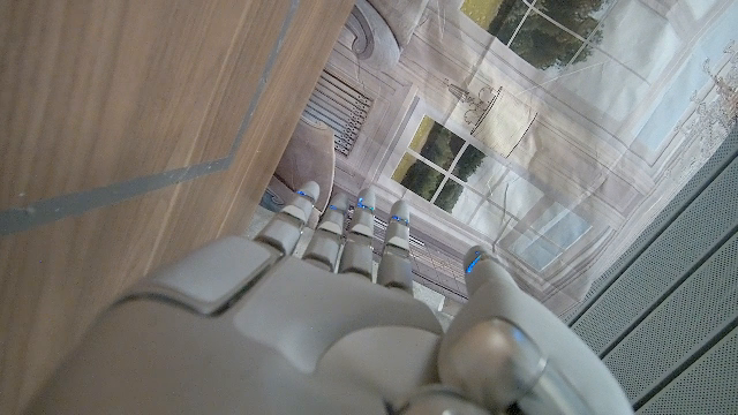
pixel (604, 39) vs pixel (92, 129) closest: pixel (92, 129)
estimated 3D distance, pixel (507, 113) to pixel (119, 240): 0.693 m
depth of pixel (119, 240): 0.233 m
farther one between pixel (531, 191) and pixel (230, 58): pixel (531, 191)
